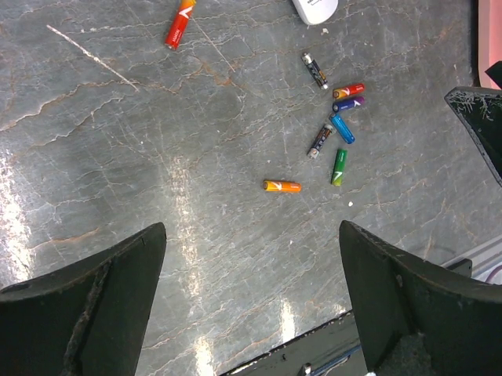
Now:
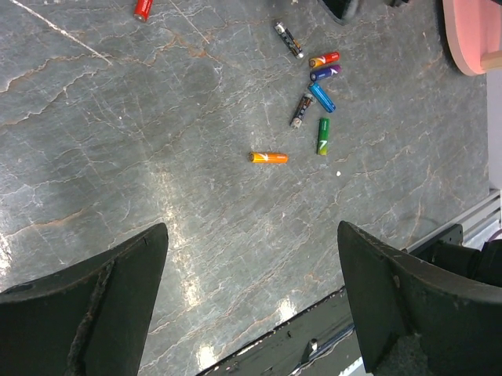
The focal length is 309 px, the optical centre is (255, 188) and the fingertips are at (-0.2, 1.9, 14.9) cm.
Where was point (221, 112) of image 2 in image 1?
[240, 140]
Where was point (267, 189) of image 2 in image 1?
[277, 217]
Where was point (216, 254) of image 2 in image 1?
[221, 276]
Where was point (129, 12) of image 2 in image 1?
[160, 40]
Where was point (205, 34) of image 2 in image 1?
[232, 62]
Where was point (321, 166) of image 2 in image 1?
[334, 196]
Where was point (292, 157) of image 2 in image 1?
[305, 186]
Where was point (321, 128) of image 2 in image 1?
[338, 159]
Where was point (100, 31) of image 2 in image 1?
[131, 59]
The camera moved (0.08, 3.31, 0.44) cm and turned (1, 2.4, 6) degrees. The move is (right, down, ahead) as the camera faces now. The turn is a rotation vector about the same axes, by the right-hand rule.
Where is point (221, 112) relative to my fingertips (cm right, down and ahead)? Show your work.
In image 1: (240, 140)
Lens distortion: small
With the camera's turn undone = (240, 140) rotated by (-1, -2.4, -6) degrees = (222, 148)
Disparity in y = 148 - 112 = 36 px
Pixels from centre = 148 - 188 = -40 px
Depth = (focal length × move down - pixels from centre × move ahead) / disparity = (309 × 3.31 - (-40) × 0.44) / 36 = (1022.79 - (-17.6)) / 36 = 1040.39 / 36 = 28.9 cm
Right of the camera = (x - centre x) × depth / focal length = (221 - 255) × 28.9 / 309 = -3.2 cm
Down from the camera = (y - centre y) × depth / focal length = (112 - 188) × 28.9 / 309 = -7.1 cm
From the fingertips = (right, down, depth) - fingertips = (-3.2, -7.1, 28.9) - (-0.2, 1.9, 14.9) = (-3.0, -9.0, 14.0) cm
If I closed now, would that point be between the fingertips? no
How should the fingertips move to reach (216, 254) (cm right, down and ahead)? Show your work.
In image 1: (221, 276)
Lens distortion: small
With the camera's turn undone = (221, 276) rotated by (-1, -2.4, -6) degrees = (217, 286)
Disparity in y = 286 - 254 = 32 px
Pixels from centre = 286 - 188 = 98 px
Depth = (focal length × move down - pixels from centre × move ahead) / disparity = (309 × 3.31 - 98 × 0.44) / 32 = (1022.79 - 43.12) / 32 = 979.67 / 32 = 30.6 cm
Right of the camera = (x - centre x) × depth / focal length = (216 - 255) × 30.6 / 309 = -3.9 cm
Down from the camera = (y - centre y) × depth / focal length = (254 - 188) × 30.6 / 309 = 6.5 cm
From the fingertips = (right, down, depth) - fingertips = (-3.9, 6.5, 30.6) - (-0.2, 1.9, 14.9) = (-3.7, 4.6, 15.7) cm
If I closed now, would that point be between the fingertips? no
